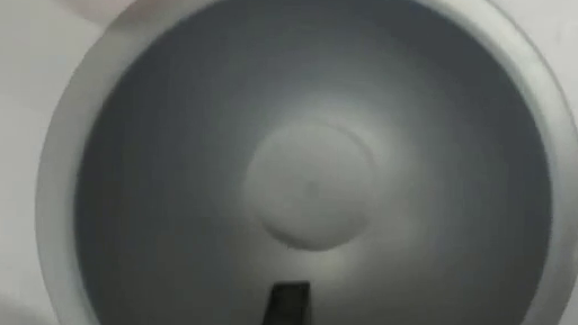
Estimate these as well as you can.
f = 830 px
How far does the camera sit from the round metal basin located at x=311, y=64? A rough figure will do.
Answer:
About 27 centimetres
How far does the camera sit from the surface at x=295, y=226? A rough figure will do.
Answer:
About 28 centimetres
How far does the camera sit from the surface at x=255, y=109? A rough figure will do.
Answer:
About 28 centimetres
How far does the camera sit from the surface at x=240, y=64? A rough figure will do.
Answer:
About 27 centimetres
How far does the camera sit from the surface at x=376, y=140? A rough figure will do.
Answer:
About 28 centimetres
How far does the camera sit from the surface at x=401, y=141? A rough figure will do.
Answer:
About 28 centimetres
